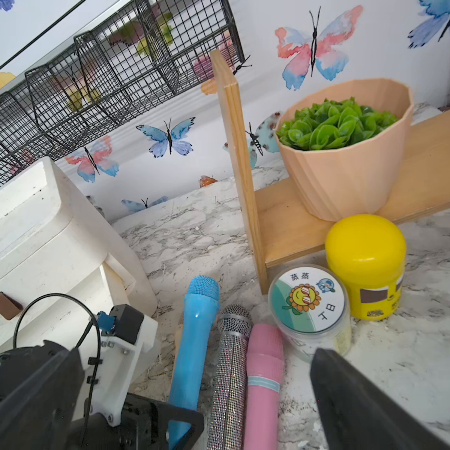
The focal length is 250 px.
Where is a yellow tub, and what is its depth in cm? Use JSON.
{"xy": [366, 261], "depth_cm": 25.6}
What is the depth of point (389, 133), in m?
0.24
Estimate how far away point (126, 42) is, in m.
0.48
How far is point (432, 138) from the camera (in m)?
0.36
